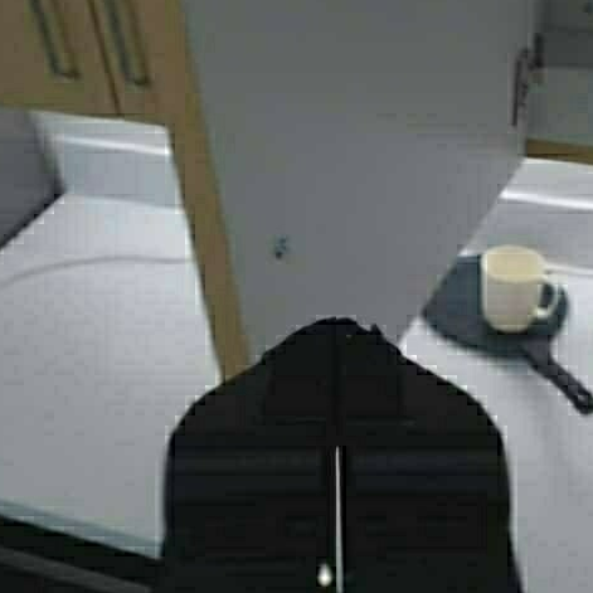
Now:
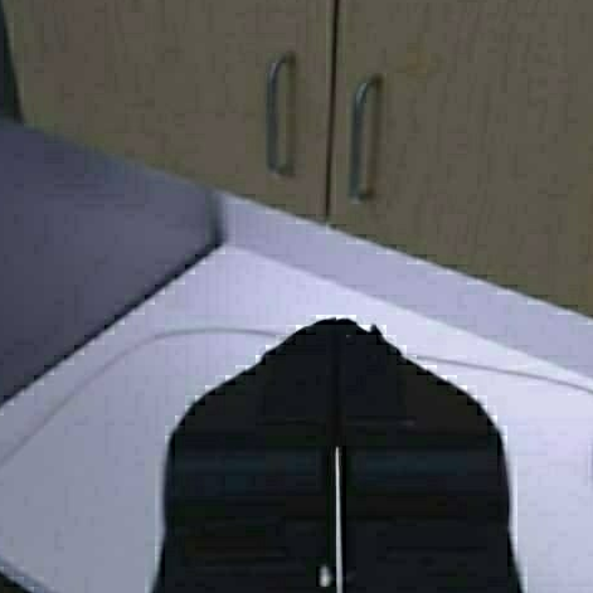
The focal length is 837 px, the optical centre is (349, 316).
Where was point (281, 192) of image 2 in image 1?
[73, 98]
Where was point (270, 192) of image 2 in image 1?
[64, 101]
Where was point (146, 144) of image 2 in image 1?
out of view
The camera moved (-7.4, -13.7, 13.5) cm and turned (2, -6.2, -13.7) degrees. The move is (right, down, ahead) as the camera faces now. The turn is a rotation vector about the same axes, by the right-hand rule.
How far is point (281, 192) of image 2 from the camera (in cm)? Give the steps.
Match in image 1: (73, 98)
Lens distortion: small
Without the rotation = (73, 98) rotated by (-2, 6.2, 13.7) degrees = (225, 87)
Disparity in y = 87 - 192 = -105 px
Pixels from centre = 87 - 316 = -229 px
Depth = (focal length * move down - pixels from centre * move ahead) / disparity = (837 * (-13.7) - (-229) * 13.5) / (-105) = (-11466.9 - (-3091.5)) / (-105) = -8375.4 / (-105) = 79.8 cm
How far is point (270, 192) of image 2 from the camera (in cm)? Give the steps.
Match in image 1: (64, 101)
Lens distortion: small
Without the rotation = (64, 101) rotated by (-2, 6.2, 13.7) degrees = (216, 88)
Disparity in y = 88 - 192 = -104 px
Pixels from centre = 88 - 316 = -228 px
Depth = (focal length * move down - pixels from centre * move ahead) / disparity = (837 * (-13.7) - (-228) * 13.5) / (-104) = (-11466.9 - (-3078)) / (-104) = -8388.9 / (-104) = 80.7 cm
